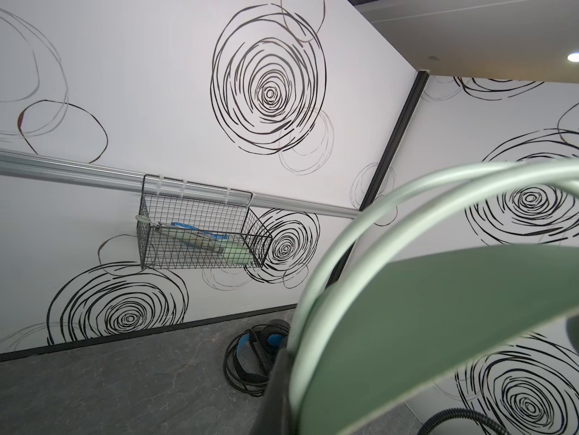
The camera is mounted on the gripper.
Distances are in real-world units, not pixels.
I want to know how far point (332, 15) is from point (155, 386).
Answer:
950 millimetres
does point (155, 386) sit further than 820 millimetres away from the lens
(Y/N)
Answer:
N
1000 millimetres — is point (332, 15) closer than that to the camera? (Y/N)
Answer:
Y
